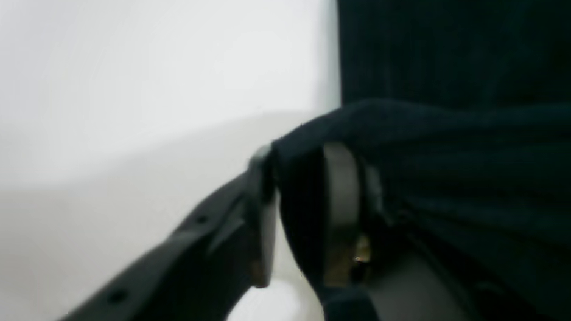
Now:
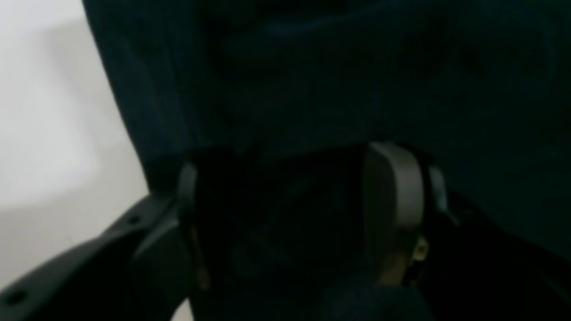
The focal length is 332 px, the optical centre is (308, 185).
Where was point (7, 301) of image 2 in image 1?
on the gripper
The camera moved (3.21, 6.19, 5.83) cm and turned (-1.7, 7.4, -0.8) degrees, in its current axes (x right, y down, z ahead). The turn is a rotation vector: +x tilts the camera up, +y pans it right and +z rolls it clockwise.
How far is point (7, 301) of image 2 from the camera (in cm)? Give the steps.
Same point in image 1: it moves with the camera, so can't triangulate
Estimated depth ≈ 5.5 cm
